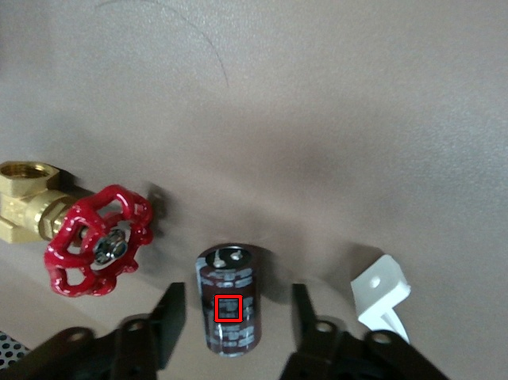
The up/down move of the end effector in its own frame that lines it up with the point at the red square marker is 0.5 inches up.
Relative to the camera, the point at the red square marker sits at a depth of 5.4 inches.
